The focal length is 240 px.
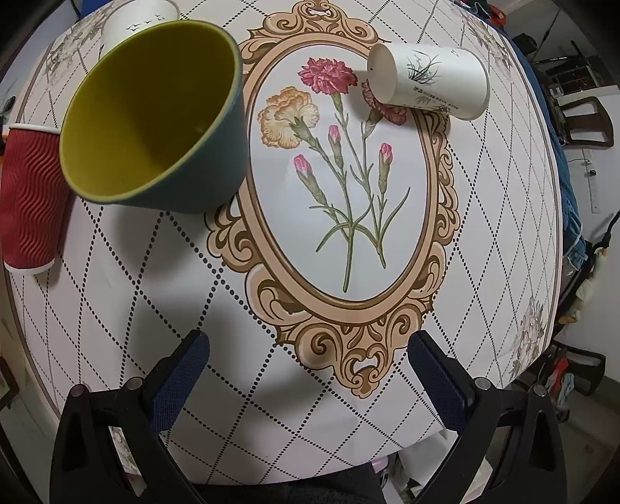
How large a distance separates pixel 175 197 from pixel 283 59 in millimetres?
163

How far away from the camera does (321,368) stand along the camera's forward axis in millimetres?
181

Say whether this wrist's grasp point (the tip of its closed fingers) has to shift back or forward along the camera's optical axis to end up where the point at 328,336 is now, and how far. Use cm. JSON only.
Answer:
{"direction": "forward", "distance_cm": 5.0}

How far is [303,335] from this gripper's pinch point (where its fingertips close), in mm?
50

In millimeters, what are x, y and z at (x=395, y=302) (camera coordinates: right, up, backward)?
(74, -36, -188)

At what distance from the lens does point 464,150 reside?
0.608ft

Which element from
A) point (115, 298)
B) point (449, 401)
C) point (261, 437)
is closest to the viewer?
point (449, 401)

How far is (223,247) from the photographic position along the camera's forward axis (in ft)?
0.512

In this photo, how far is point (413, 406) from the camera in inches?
8.23

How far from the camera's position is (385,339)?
0.190m

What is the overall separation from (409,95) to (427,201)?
92 millimetres

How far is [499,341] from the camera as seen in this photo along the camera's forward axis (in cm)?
23.0

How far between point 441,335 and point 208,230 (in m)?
0.232

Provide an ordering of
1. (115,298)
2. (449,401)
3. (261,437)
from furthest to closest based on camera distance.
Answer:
(261,437) → (115,298) → (449,401)

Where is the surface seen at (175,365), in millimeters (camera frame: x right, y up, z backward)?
(-50, -40, -73)

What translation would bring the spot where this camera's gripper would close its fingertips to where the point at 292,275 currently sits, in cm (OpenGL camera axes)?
(-1.2, 2.6, -3.9)

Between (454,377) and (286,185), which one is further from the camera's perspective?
(286,185)

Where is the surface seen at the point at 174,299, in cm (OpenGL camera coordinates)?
(-9.7, -2.9, -15.1)

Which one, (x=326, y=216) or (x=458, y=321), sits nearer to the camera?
(x=326, y=216)

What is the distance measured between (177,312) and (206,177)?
118mm

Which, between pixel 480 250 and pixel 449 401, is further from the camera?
pixel 480 250

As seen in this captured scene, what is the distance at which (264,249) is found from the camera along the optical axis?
162 millimetres

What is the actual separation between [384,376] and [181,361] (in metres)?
0.184

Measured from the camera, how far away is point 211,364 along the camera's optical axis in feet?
0.529

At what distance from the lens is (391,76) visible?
0.127m

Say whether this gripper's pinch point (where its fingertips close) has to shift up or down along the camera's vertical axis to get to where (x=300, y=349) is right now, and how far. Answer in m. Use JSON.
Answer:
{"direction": "down", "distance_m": 0.034}

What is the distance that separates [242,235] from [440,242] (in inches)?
6.62
